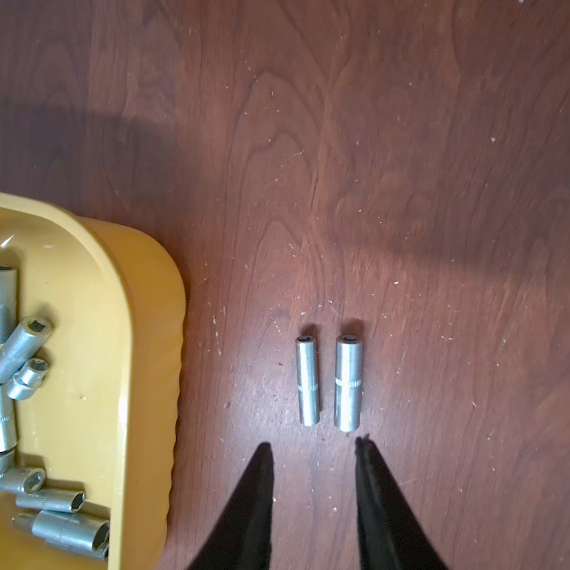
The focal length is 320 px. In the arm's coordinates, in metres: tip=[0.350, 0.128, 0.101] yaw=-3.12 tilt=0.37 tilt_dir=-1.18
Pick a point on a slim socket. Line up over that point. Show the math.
Slim socket: pixel (307, 366)
Going straight down, the gripper lands at: (344, 365)
Gap right in the image ~ -0.020 m
Gap up in the image ~ -0.003 m
Image right, in the arm's axes = (cos(yaw), sin(yaw)) = (cos(-3.12), sin(-3.12)) = (-1.000, -0.022)
Image up, in the arm's axes = (-sin(yaw), cos(yaw)) = (0.022, -1.000)
Move = gap right * image right + gap up * image up = -0.020 * (-1.000, -0.022) + (-0.003) * (0.022, -1.000) = (0.020, 0.003) m
Goal = tip + move = (0.350, 0.128) + (0.020, 0.003) = (0.370, 0.131) m
Distance to move = sqrt(0.020**2 + 0.003**2) = 0.02022 m
Lined up before the move (within 0.02 m)? 0.02022 >= 0.02, so no
